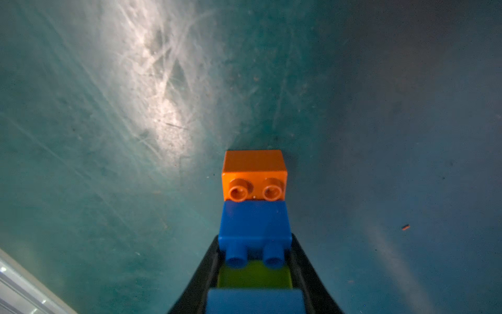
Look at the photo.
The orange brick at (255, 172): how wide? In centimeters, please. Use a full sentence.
The true width of the orange brick at (255, 172) is 3.2 centimeters.
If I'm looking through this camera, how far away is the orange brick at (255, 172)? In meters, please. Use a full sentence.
The orange brick at (255, 172) sits 0.085 meters from the camera.
